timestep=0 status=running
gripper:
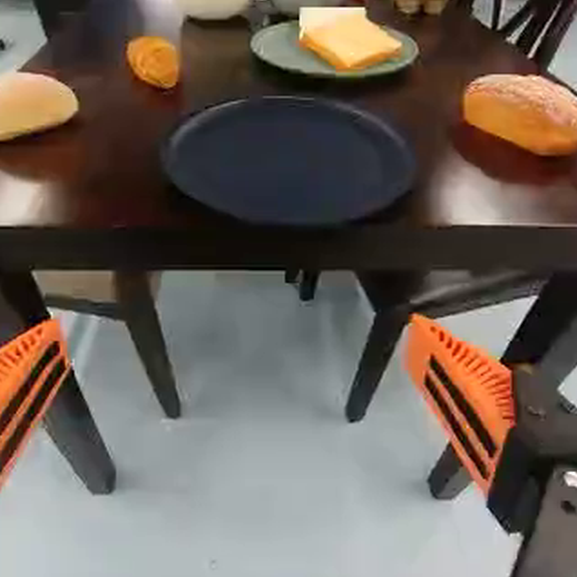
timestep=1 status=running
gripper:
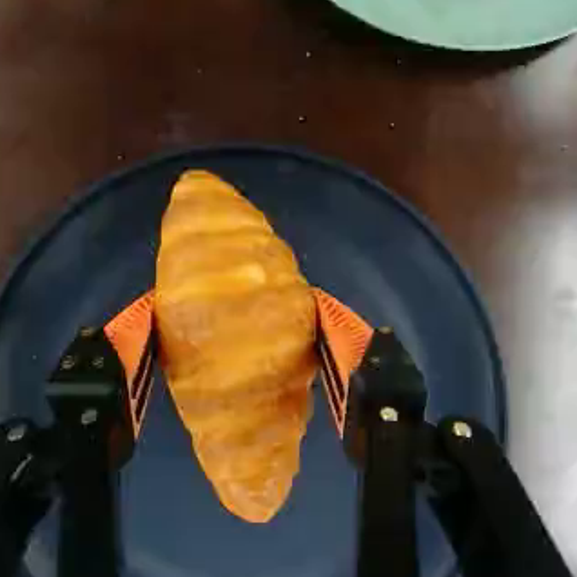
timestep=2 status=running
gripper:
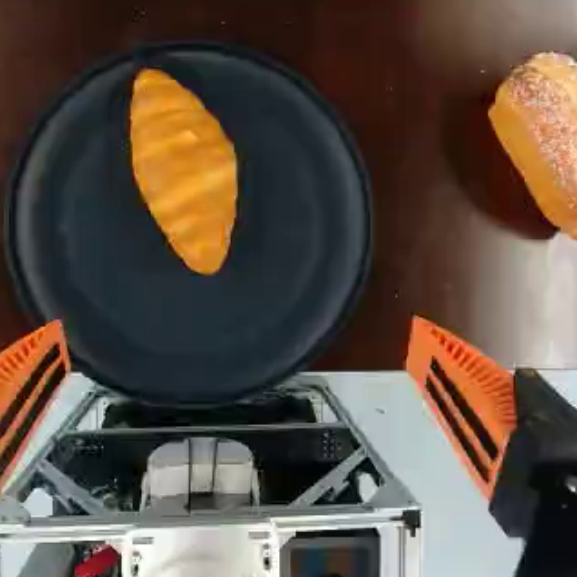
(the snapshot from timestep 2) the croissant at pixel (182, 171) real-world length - 4.9 in
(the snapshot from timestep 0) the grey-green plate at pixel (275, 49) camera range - 27.0 in
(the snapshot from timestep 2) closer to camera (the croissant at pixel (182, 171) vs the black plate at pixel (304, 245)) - The croissant
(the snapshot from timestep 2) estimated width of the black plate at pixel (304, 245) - 10.1 in
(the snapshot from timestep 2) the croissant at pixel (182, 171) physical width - 2.7 in
